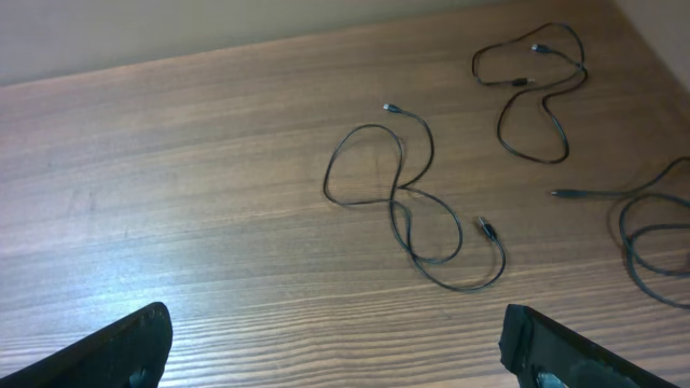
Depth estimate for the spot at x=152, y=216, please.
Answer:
Maybe 516 mm.
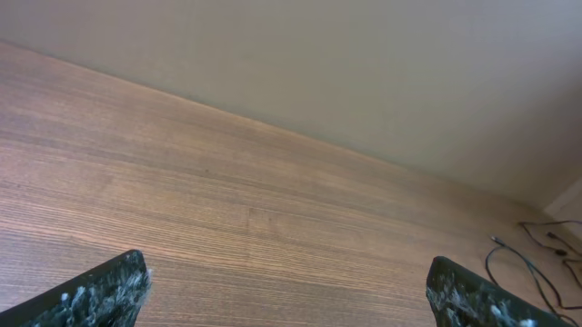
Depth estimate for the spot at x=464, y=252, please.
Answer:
Maybe 504 mm.
